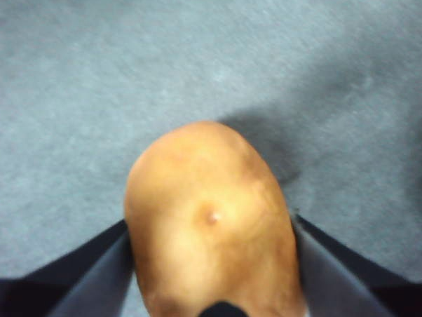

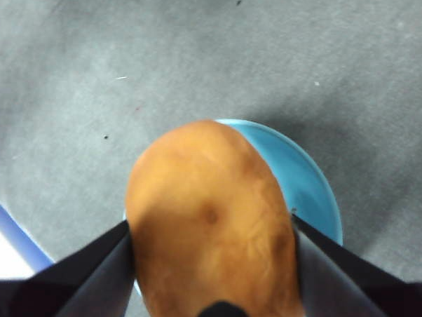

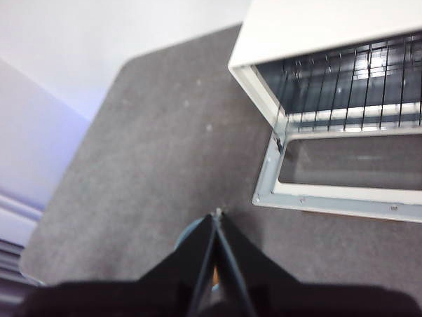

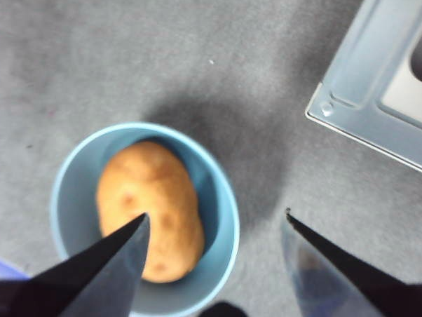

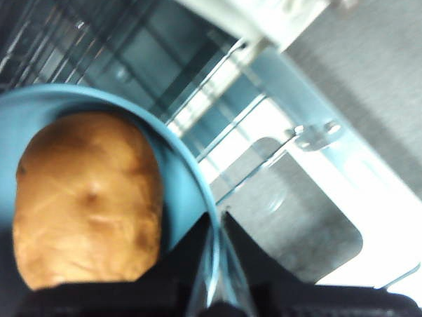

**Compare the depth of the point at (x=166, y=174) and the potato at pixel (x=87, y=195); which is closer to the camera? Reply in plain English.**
The point at (x=166, y=174) and the potato at pixel (x=87, y=195) differ in depth, and the closer of them is the potato at pixel (x=87, y=195).

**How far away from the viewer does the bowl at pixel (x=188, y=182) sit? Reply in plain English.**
From the viewpoint of this photo, the bowl at pixel (x=188, y=182) is 0.149 metres away.

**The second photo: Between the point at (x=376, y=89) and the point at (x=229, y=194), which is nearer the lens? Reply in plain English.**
Of the two, the point at (x=229, y=194) and the point at (x=376, y=89), the one nearest the camera is the point at (x=229, y=194).

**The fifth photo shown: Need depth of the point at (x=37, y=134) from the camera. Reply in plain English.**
The distance between the lens and the point at (x=37, y=134) is 0.135 metres.

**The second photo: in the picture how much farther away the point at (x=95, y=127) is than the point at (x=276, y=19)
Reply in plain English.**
The point at (x=95, y=127) sits deeper in the scene than the point at (x=276, y=19), by 0.045 metres.

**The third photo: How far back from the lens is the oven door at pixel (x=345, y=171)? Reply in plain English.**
The depth of the oven door at pixel (x=345, y=171) is 0.493 metres.

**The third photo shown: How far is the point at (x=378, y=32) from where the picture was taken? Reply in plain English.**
The depth of the point at (x=378, y=32) is 0.337 metres.

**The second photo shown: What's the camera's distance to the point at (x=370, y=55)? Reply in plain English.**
Along the camera's viewing axis, the point at (x=370, y=55) is 0.195 metres out.

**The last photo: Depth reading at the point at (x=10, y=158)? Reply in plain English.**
Looking through the camera, the point at (x=10, y=158) is about 0.152 metres away.

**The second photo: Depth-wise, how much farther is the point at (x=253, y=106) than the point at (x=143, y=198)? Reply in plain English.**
Taking the point at (x=143, y=198) as the reference, the point at (x=253, y=106) is farther away by 0.113 metres.

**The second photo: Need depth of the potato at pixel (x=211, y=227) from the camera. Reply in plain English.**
The potato at pixel (x=211, y=227) lies at roughly 0.094 metres from the camera.

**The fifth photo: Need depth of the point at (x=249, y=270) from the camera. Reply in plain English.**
Relative to the camera, the point at (x=249, y=270) sits at a depth of 0.085 metres.

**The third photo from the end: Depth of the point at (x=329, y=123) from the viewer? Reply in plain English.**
The distance between the lens and the point at (x=329, y=123) is 0.516 metres.

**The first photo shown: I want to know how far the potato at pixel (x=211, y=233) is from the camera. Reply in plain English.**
The z-distance from the camera to the potato at pixel (x=211, y=233) is 0.089 metres.

